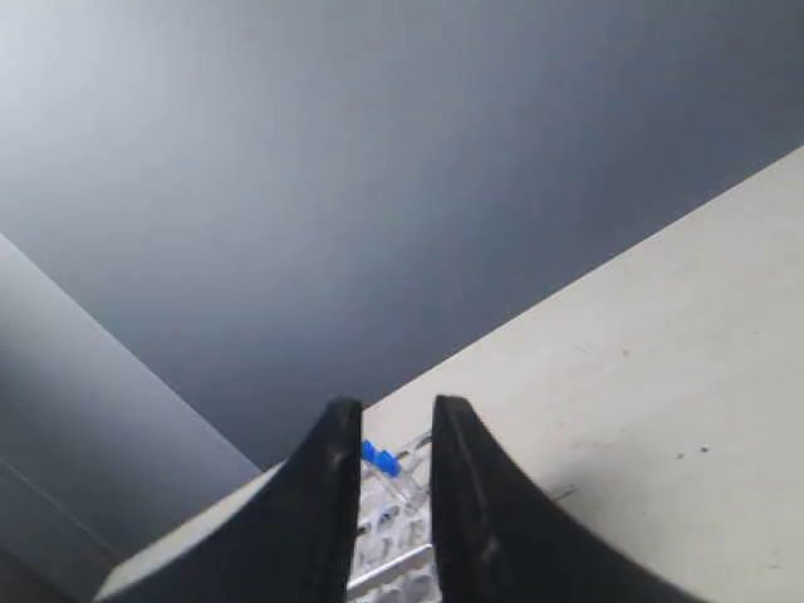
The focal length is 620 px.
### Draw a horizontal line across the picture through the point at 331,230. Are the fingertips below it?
yes

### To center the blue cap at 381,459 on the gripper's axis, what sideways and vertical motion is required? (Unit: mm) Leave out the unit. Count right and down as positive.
(-10, 197)

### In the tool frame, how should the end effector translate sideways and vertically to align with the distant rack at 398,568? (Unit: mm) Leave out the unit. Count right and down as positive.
(2, 215)

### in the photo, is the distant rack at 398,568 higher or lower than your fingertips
lower

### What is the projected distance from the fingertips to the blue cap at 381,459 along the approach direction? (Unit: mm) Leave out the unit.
257

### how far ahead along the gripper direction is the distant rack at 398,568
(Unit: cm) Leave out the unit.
18.0

